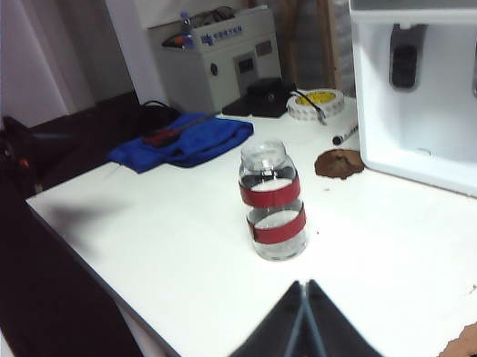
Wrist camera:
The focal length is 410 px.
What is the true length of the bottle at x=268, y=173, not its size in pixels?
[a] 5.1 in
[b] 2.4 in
a
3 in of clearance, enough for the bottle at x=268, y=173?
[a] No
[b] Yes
b
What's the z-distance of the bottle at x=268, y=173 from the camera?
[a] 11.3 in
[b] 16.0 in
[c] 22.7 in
b
